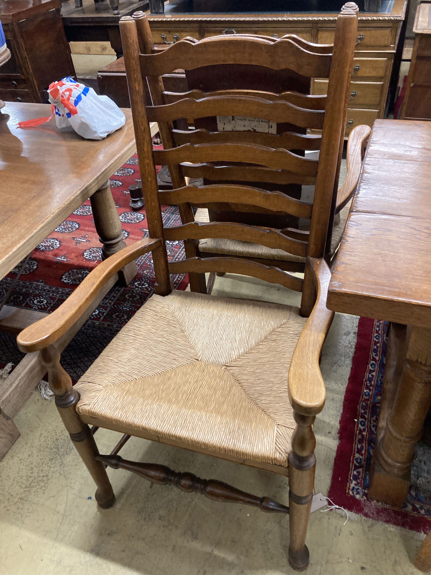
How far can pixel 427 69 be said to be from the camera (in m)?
2.47

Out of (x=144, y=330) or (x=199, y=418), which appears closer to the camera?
(x=199, y=418)

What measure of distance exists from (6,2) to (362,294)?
13.4ft

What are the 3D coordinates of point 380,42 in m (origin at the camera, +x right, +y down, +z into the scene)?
(0.99, -1.48, 2.59)

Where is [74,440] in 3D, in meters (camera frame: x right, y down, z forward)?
(-0.36, 0.39, 1.10)

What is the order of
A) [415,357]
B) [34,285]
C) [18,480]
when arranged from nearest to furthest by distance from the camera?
[415,357] → [18,480] → [34,285]

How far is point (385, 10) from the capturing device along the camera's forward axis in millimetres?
2613

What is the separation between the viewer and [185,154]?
1.13 meters

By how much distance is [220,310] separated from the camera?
4.16ft

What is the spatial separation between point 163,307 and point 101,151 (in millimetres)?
648

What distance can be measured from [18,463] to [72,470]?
0.65 feet

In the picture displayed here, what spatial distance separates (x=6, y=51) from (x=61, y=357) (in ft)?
4.12

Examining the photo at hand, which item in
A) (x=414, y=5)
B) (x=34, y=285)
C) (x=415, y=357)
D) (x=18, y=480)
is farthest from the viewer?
(x=414, y=5)

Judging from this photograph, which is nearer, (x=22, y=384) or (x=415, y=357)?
(x=415, y=357)

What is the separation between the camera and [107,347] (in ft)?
3.87

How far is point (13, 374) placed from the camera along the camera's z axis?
1543 mm

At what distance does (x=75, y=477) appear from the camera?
54.9 inches

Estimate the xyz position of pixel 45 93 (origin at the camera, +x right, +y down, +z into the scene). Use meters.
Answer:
(-1.41, -1.61, 3.56)

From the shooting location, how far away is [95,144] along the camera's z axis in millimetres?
1590

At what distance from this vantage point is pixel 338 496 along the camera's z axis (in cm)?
129

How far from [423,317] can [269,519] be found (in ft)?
2.80

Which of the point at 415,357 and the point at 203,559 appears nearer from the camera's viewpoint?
the point at 415,357

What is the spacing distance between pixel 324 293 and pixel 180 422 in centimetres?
45
